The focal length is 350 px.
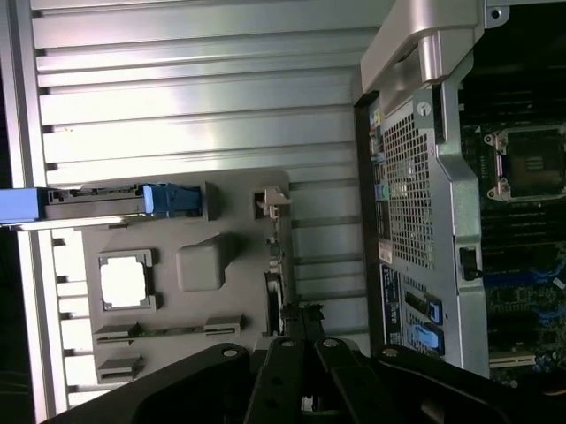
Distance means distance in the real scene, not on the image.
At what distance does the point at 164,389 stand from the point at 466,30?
0.236 m

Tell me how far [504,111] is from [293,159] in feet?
0.722

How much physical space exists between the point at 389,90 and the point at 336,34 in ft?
0.359

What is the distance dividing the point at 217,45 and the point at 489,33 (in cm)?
25.8

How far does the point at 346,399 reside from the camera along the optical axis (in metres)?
0.077

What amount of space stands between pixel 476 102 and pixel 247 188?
0.248 metres

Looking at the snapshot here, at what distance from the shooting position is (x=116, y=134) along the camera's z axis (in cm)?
36.8

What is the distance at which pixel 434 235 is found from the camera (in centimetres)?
22.8

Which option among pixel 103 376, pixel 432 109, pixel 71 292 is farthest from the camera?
pixel 71 292

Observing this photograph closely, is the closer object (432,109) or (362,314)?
(432,109)

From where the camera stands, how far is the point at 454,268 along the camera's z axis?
206mm

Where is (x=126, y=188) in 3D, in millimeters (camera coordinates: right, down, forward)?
(-96, -17, 214)

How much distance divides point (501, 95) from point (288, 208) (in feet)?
0.803

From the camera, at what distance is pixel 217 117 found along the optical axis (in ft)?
1.205

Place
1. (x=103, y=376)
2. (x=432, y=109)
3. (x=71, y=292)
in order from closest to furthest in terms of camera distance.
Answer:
(x=432, y=109), (x=103, y=376), (x=71, y=292)

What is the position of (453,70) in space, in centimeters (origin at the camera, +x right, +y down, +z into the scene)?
(10.2, -8.7, 20.5)

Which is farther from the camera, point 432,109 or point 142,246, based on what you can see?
point 142,246

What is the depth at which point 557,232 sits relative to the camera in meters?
0.355

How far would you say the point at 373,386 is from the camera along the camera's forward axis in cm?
8.2

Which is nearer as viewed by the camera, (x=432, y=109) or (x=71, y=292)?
(x=432, y=109)

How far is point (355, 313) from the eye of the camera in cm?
37.4

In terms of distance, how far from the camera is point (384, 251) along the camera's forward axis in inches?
13.40

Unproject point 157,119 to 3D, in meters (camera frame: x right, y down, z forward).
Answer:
(-0.132, -0.103, 0.368)
